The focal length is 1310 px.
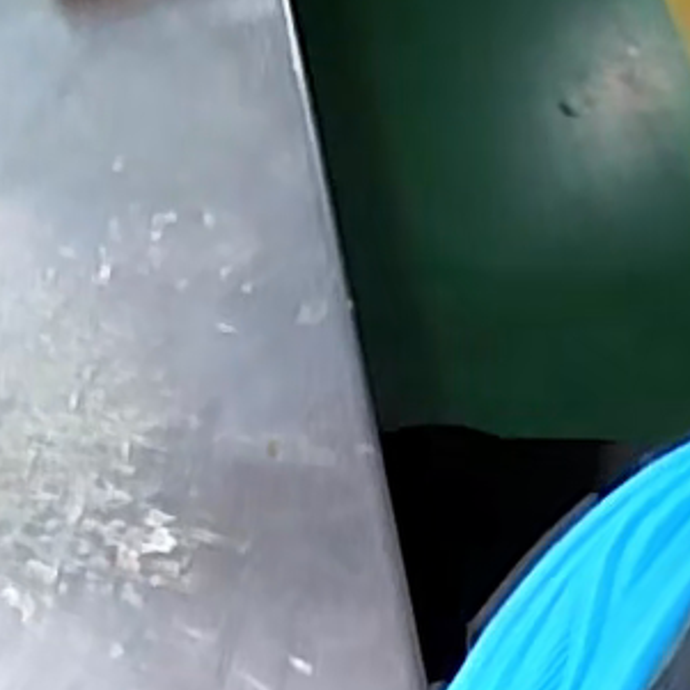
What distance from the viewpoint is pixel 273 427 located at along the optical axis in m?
0.300

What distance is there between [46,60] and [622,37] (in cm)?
112.5

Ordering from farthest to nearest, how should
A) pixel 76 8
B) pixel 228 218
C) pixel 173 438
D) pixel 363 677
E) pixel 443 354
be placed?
pixel 443 354 > pixel 76 8 > pixel 228 218 > pixel 173 438 > pixel 363 677

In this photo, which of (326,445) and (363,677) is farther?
(326,445)

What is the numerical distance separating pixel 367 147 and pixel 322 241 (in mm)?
890

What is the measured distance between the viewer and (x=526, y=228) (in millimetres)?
1234

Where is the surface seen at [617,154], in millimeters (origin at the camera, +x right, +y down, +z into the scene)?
(278, -194, 1317)

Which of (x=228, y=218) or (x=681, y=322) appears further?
(x=681, y=322)

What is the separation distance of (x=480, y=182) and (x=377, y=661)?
999 millimetres

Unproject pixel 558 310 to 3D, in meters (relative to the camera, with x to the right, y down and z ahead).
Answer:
(0.199, -0.032, 1.219)

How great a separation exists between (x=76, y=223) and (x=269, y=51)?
7.9cm

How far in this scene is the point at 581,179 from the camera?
128.2 cm

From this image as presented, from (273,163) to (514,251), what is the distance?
2.953 ft

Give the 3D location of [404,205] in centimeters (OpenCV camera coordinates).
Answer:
(5.5, -12.9, 120.1)

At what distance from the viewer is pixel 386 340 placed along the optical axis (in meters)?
1.174

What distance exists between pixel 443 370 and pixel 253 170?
85.9cm

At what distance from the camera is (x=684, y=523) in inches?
7.58

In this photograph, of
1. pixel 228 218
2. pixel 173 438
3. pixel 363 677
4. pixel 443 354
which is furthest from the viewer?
pixel 443 354

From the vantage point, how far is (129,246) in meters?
0.325

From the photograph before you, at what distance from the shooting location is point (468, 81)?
4.243 ft

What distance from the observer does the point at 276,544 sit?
28.5 cm

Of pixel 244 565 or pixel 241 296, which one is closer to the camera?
pixel 244 565

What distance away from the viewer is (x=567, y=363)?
121.1cm
